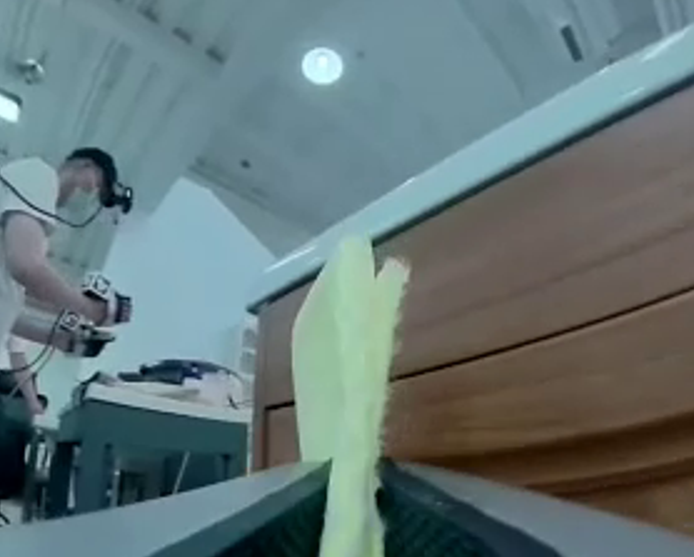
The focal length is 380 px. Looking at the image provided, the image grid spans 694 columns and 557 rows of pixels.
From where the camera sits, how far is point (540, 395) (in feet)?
0.37

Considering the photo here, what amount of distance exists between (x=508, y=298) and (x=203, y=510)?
4.55 inches

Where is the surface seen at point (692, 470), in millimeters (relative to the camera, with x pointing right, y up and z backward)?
(93, -53, -73)

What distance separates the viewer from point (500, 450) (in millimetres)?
116

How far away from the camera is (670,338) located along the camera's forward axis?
0.09 m

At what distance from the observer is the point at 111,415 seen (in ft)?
2.28

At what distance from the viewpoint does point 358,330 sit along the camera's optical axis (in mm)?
109

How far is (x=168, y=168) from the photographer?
2.77 meters

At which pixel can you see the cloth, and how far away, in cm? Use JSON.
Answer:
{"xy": [345, 503], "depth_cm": 9.5}

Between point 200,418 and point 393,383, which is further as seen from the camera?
point 200,418

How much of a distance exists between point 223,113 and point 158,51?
571mm

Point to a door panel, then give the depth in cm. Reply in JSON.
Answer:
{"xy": [665, 400], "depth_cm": 8.4}

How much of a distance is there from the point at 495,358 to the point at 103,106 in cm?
319.1

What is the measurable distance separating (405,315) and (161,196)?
3.36m

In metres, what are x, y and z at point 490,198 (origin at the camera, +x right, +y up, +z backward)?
(0.060, 0.033, -0.149)

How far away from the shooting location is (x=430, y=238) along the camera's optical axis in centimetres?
16.7

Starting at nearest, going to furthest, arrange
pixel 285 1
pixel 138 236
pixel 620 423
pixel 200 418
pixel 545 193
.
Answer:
pixel 620 423 < pixel 545 193 < pixel 200 418 < pixel 285 1 < pixel 138 236

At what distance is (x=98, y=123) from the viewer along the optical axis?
8.229 feet

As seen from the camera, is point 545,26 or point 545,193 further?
point 545,26
